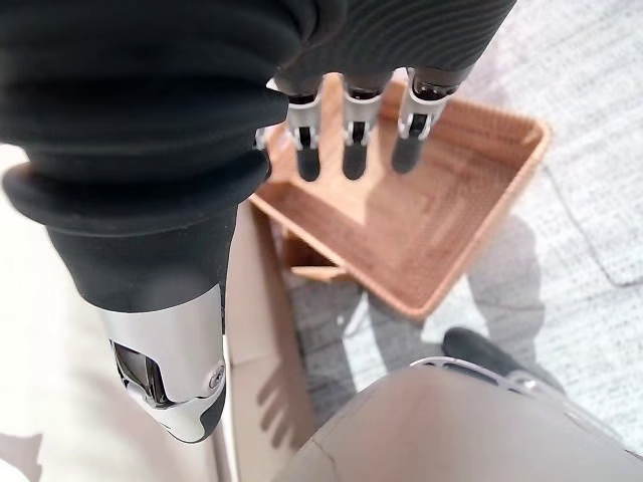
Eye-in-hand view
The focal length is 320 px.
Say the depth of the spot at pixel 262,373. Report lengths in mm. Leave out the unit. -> 463
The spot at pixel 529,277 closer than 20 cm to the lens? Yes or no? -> no
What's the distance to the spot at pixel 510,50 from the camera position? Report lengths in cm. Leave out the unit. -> 69.7
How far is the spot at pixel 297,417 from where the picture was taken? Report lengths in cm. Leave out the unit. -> 46.6
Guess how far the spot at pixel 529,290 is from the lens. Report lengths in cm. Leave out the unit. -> 56.7
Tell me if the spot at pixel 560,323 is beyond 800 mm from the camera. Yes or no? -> no
